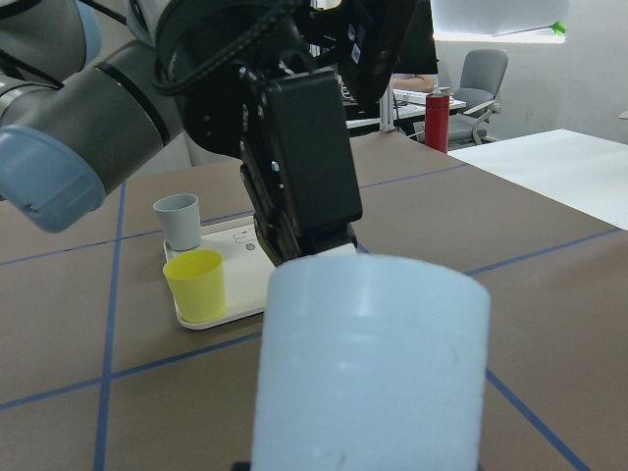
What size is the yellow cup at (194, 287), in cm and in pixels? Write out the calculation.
Physical span ≈ 9.8 cm
Edge pixels: (191, 251), (197, 323)
Span in pixels = √((197 − 191)² + (323 − 251)²) = 72 px
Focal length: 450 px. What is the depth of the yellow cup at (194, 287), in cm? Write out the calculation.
Depth = focal length × physical span / span in pixels = 450 × 9.8 / 72 = 61.2 cm
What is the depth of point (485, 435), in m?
0.420
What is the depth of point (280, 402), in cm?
10.3
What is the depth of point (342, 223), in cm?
23.1
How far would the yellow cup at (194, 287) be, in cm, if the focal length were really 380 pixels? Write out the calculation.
Depth = focal length × physical span / span in pixels = 380 × 9.8 / 72 = 51.7 cm
